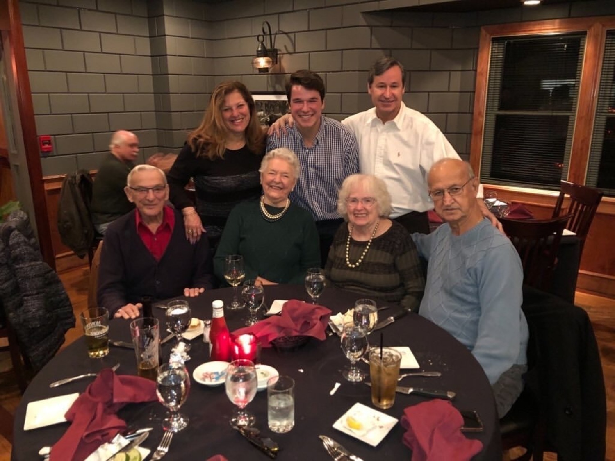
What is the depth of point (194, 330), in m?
1.626
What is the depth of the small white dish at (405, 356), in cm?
144.8
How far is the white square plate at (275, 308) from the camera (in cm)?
183.5
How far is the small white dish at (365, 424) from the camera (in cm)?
117.5
